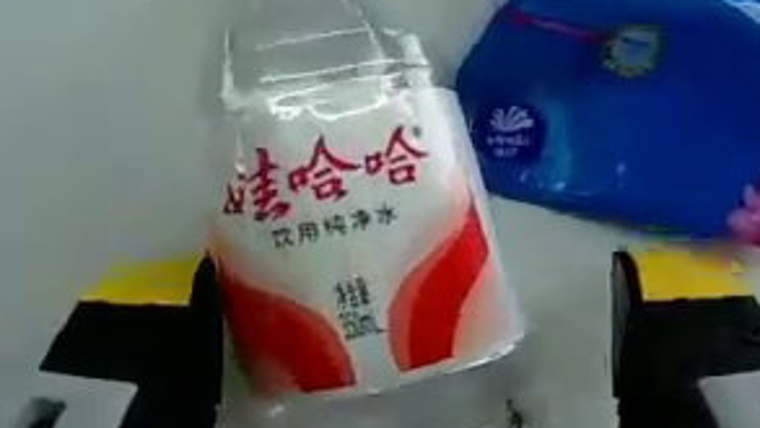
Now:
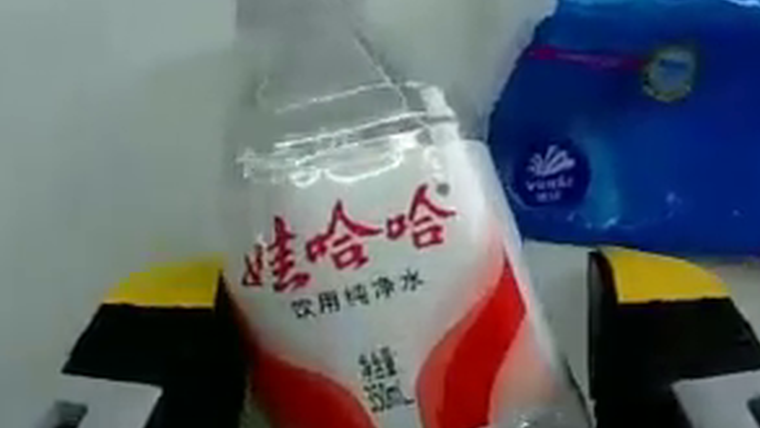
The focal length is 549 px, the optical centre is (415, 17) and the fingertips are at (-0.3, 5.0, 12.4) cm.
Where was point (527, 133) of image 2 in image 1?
[491, 91]
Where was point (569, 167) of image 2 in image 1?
[528, 126]
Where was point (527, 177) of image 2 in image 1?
[488, 131]
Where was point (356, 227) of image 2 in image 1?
[337, 162]
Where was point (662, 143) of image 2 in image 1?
[620, 117]
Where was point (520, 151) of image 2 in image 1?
[482, 106]
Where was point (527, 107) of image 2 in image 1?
[494, 66]
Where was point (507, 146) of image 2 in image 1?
[471, 100]
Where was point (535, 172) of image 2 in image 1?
[496, 127]
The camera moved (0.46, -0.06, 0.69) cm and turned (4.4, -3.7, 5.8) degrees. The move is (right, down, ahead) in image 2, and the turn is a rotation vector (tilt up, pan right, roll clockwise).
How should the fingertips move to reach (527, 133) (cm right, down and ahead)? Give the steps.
In image 1: (491, 91)
Lens distortion: too large to triangulate
Depth ≈ 13.5 cm
Right of the camera ≈ 2.8 cm
Down from the camera ≈ 3.0 cm
From the fingertips = (right, down, depth) - fingertips = (2.8, 3.0, 13.5) - (-0.3, 5.0, 12.4) = (3.1, -2.0, 1.1) cm
Would closing now pinch that exact spot? no
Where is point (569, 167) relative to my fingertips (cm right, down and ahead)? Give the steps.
In image 1: (528, 126)
Lens distortion: too large to triangulate
Depth ≈ 13.4 cm
Right of the camera ≈ 4.0 cm
Down from the camera ≈ 3.9 cm
From the fingertips = (right, down, depth) - fingertips = (4.0, 3.9, 13.4) - (-0.3, 5.0, 12.4) = (4.3, -1.1, 1.0) cm
Would closing now pinch that exact spot? maybe
